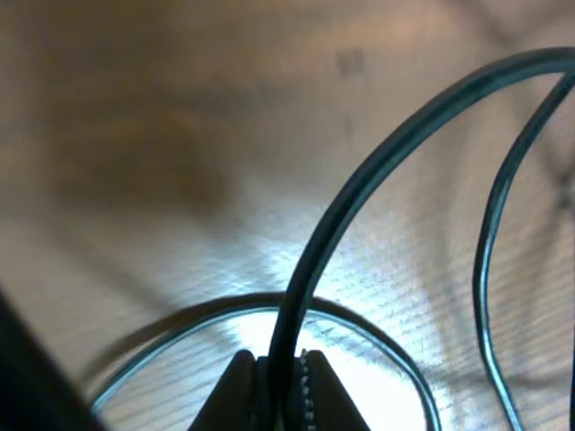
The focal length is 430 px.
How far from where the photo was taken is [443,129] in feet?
0.511

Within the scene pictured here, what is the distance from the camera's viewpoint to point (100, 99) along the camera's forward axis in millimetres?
135

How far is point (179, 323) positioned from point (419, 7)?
0.450ft

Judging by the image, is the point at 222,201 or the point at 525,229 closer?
the point at 222,201

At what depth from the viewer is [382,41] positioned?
0.483ft

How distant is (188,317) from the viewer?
15.1 centimetres

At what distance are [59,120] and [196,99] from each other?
43 millimetres

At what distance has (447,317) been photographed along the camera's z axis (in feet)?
0.554

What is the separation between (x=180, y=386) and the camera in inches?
6.11

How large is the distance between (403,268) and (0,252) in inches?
5.48

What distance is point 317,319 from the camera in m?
0.159

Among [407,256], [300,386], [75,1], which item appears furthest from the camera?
[407,256]

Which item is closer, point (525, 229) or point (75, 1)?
point (75, 1)

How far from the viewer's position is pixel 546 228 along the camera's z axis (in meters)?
0.169

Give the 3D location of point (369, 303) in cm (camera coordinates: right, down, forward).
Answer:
(3.1, 3.3, 16.2)

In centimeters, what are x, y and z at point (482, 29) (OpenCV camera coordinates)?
(6.8, -6.5, 15.2)

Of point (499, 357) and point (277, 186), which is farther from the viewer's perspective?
point (499, 357)

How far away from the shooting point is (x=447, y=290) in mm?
167

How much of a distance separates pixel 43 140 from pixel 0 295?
54mm

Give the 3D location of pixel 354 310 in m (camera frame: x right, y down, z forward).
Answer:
(0.025, 0.036, 0.162)

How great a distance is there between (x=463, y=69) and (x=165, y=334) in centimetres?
14.1

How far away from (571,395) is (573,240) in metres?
0.070

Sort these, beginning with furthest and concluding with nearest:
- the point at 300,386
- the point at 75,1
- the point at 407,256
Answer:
the point at 407,256
the point at 75,1
the point at 300,386
